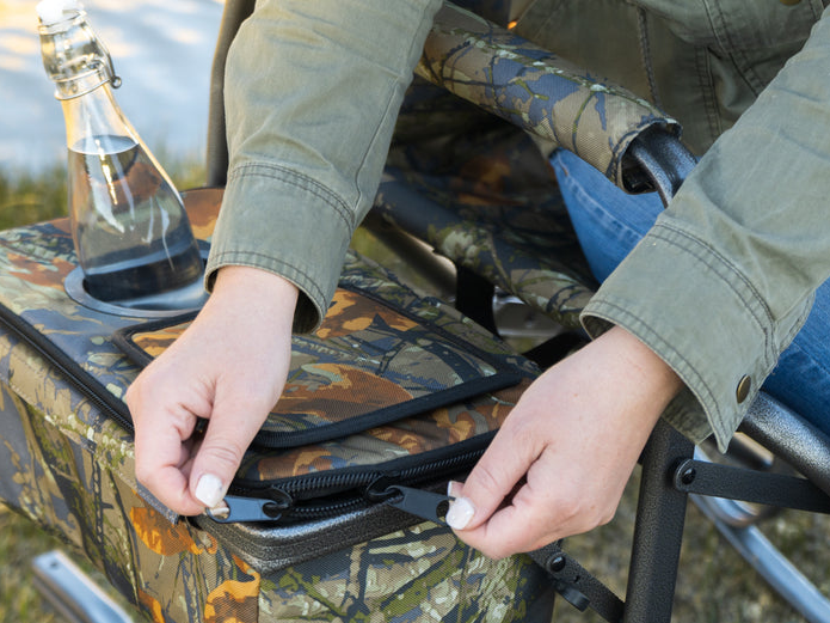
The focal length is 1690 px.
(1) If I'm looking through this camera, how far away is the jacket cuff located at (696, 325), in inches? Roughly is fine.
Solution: 34 in from the camera.
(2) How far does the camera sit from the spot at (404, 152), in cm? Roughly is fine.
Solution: Roughly 122 cm from the viewpoint.
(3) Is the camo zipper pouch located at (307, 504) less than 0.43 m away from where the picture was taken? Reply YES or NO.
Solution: NO.
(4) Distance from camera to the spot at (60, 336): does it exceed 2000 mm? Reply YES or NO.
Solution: NO.
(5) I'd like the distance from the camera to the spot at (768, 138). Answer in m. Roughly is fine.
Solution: It's 0.88 m away.
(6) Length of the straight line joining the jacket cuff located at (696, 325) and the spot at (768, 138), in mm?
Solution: Roughly 109 mm in a straight line.
